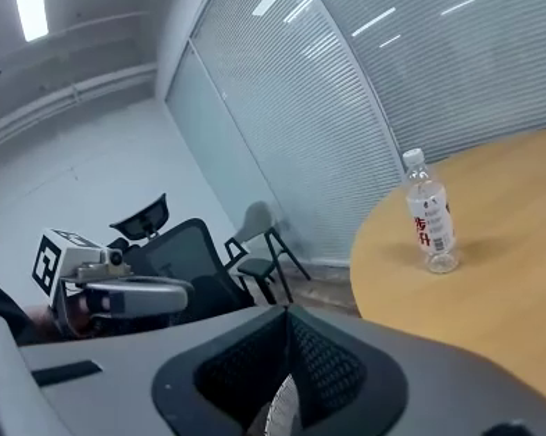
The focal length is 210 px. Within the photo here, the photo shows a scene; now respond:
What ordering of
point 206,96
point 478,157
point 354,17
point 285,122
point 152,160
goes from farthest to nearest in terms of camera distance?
1. point 152,160
2. point 206,96
3. point 285,122
4. point 354,17
5. point 478,157

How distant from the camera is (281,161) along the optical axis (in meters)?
1.561

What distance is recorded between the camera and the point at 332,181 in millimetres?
1331

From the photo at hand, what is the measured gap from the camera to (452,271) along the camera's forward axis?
29.6cm

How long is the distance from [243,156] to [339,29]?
1271 mm

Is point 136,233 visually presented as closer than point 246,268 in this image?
No

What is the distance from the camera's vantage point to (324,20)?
0.782 meters

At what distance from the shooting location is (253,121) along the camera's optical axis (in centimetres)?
152.8

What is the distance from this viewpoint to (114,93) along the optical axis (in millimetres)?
2172

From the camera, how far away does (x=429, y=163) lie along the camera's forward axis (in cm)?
84.9

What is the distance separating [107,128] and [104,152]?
0.314 m

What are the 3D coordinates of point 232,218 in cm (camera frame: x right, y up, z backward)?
(-51.6, -1.1, -267.5)

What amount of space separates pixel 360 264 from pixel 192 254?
87.3cm

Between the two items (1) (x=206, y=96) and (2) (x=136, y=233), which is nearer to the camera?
(2) (x=136, y=233)

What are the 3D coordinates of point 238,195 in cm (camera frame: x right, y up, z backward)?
(-38.0, 24.8, -226.9)

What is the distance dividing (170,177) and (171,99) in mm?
964

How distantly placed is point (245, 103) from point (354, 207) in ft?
3.706

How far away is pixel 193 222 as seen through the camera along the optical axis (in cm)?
111.6

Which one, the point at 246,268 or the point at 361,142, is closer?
the point at 246,268

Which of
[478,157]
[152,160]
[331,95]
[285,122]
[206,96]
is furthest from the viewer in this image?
[152,160]

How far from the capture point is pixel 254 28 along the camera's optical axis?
1.053 m

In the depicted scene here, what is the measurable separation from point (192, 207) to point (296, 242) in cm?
141.2

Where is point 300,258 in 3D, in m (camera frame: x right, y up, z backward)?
(0.278, -0.419, -2.101)
